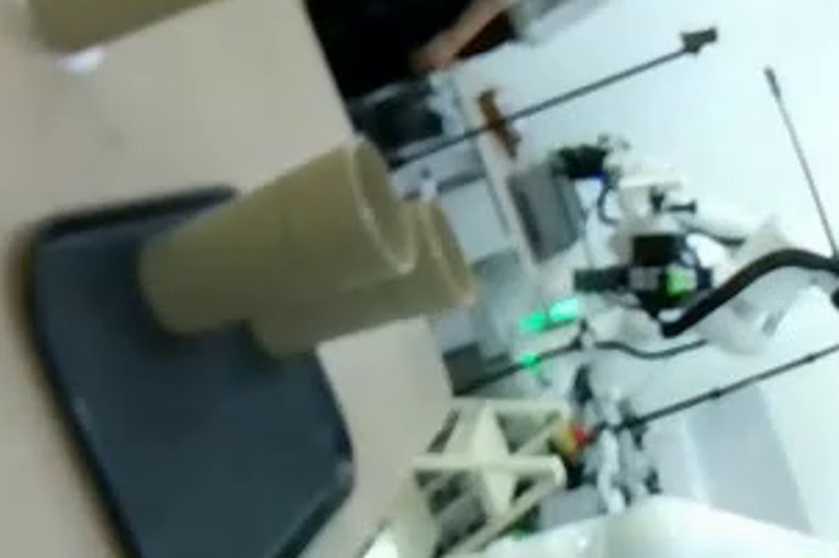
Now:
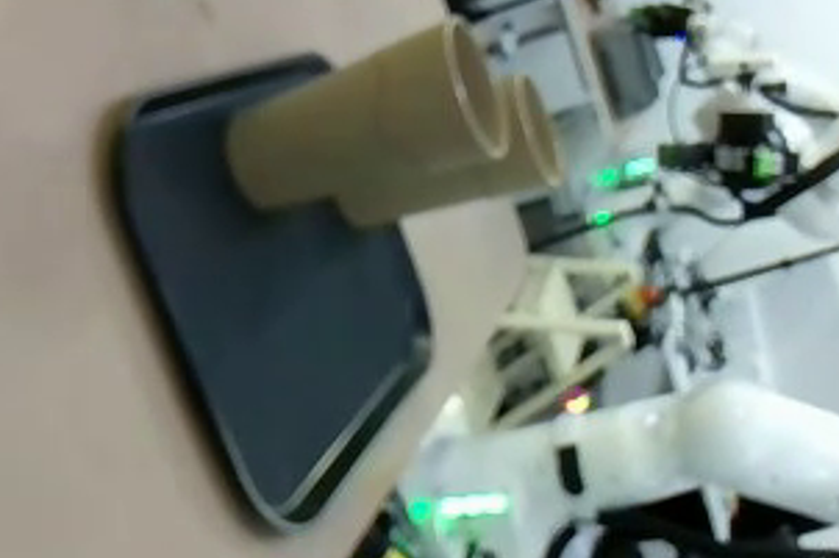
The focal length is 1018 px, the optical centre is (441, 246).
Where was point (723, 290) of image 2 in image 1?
[655, 424]
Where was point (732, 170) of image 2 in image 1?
[646, 290]
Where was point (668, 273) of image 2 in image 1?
[599, 411]
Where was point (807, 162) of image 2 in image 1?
[720, 277]
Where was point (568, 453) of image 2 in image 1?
out of view
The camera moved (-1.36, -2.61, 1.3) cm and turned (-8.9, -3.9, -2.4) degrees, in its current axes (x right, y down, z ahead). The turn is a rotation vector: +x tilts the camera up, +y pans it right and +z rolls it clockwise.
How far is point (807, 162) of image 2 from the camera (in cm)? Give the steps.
Match in image 1: (720, 277)
Lens distortion: too large to triangulate
Depth by eye ≈ 106.4 cm
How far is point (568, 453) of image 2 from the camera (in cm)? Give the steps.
Match in image 1: out of view, so can't triangulate
Depth by eye ≈ 106.8 cm
